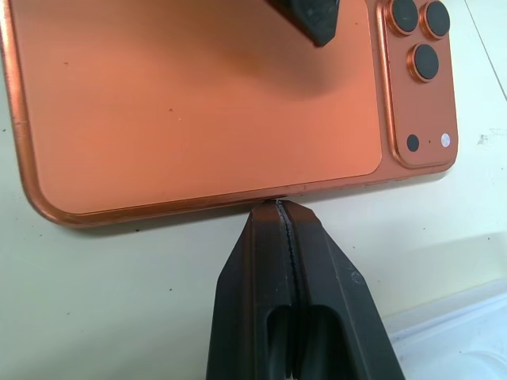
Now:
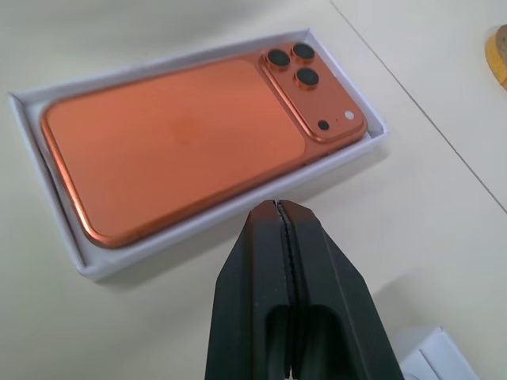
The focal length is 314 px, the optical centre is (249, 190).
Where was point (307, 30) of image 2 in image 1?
out of view
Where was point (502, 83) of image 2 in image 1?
out of view
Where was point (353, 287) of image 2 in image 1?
on the gripper
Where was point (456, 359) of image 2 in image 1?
out of view
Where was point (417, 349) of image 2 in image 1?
out of view
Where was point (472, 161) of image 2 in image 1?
out of view
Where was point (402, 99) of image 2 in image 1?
out of view
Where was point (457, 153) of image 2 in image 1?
out of view
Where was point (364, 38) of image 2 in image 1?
out of view
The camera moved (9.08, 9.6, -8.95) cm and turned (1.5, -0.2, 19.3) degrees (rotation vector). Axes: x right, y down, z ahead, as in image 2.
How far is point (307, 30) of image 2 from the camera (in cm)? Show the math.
In image 1: out of view, so can't triangulate
Depth by eye ≈ 24.1 cm
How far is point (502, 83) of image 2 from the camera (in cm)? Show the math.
In image 1: out of view, so can't triangulate
Depth by eye ≈ 27.7 cm
